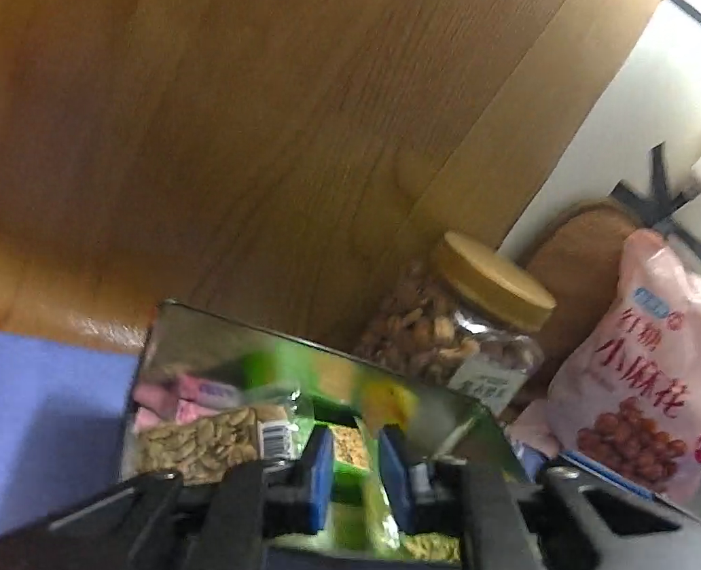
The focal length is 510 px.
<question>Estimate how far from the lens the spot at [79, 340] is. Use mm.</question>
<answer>274 millimeters or so.</answer>
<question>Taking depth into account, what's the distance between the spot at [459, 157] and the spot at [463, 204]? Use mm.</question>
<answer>approx 38 millimeters</answer>
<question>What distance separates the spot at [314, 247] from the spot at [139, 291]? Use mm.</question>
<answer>Somewhere around 119 millimeters.</answer>
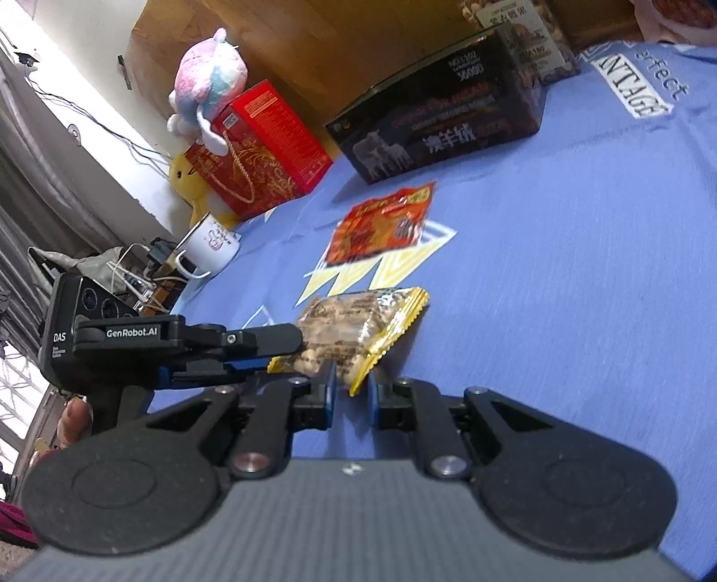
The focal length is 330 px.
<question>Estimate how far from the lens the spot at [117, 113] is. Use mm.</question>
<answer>675 millimeters or so.</answer>
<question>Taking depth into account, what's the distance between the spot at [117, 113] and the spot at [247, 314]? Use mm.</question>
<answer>approx 830 millimeters</answer>
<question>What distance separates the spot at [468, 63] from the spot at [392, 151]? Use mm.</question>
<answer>Somewhere around 122 millimeters.</answer>
